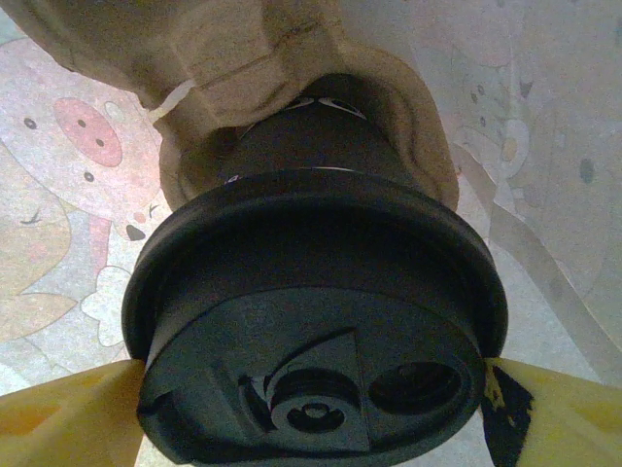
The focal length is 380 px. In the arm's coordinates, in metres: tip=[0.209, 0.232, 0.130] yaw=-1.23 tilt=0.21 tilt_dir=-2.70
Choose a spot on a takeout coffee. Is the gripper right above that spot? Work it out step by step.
Takeout coffee: at (311, 322)
Spot straight below the gripper: (312, 378)
Error right in the picture ≈ -0.001 m
Error up in the picture ≈ 0.030 m
Picture right, in the arm's axes = (cos(yaw), sin(yaw)) = (cos(-1.23), sin(-1.23)) = (0.334, -0.942)
Picture up, in the arm's axes = (-sin(yaw), cos(yaw)) = (0.942, 0.334)
Move = error right × picture right + error up × picture up = -0.001 × (0.334, -0.942) + 0.030 × (0.942, 0.334) = (0.028, 0.011) m
New position = tip + move = (0.209, 0.232) + (0.028, 0.011) = (0.237, 0.243) m
Length of the move = √(0.028² + 0.011²) = 0.030 m
Lined up (within 0.02 m)? 0.030 ≥ 0.02, so no
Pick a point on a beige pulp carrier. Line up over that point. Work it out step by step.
Beige pulp carrier: at (244, 68)
Spot straight below the gripper: (312, 378)
Error right in the picture ≈ -0.018 m
Error up in the picture ≈ 0.053 m
Picture right, in the arm's axes = (cos(yaw), sin(yaw)) = (cos(-1.23), sin(-1.23)) = (0.334, -0.942)
Picture up, in the arm's axes = (-sin(yaw), cos(yaw)) = (0.942, 0.334)
Move = error right × picture right + error up × picture up = -0.018 × (0.334, -0.942) + 0.053 × (0.942, 0.334) = (0.044, 0.035) m
New position = tip + move = (0.209, 0.232) + (0.044, 0.035) = (0.253, 0.267) m
Length of the move = √(0.044² + 0.035²) = 0.056 m
Lined up before moving (within 0.02 m)? 0.056 ≥ 0.02, so no
